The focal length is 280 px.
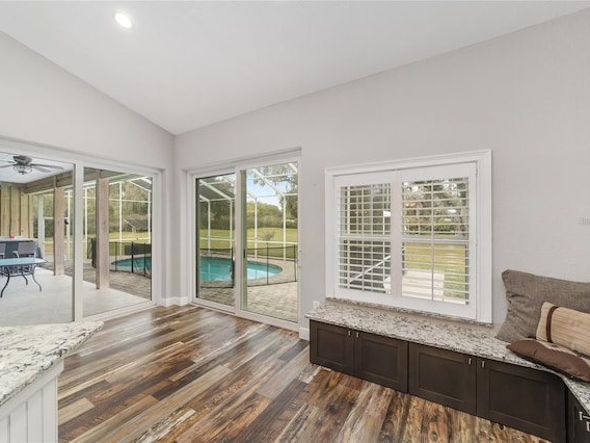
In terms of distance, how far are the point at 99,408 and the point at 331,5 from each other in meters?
3.51

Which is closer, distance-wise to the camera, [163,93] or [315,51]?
[315,51]

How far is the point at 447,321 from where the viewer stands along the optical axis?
2.49 m

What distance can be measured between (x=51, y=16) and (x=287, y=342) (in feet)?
12.9

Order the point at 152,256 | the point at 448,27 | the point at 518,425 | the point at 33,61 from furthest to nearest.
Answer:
1. the point at 152,256
2. the point at 33,61
3. the point at 448,27
4. the point at 518,425

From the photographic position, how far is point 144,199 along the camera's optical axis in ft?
14.2

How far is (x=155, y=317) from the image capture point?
151 inches

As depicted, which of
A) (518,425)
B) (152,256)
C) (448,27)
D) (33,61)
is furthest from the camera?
(152,256)

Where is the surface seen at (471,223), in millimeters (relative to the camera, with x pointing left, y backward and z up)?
(-1484, -2390, -13)

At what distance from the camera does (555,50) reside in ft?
7.13

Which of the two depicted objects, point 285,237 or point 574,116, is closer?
point 574,116

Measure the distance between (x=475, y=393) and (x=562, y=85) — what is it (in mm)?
2372

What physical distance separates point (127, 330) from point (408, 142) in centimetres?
390

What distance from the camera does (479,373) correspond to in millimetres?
2008

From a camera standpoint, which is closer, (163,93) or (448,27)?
(448,27)

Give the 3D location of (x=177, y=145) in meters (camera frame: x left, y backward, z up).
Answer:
(1.96, -4.48, 1.26)

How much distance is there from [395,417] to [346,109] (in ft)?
9.18

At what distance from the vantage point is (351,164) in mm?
2944

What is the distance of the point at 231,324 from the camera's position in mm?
3633

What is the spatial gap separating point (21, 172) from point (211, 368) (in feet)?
10.1

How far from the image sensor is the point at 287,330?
11.5 feet

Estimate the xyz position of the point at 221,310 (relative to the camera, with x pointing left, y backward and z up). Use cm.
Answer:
(113, -417, -136)

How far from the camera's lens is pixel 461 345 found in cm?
209
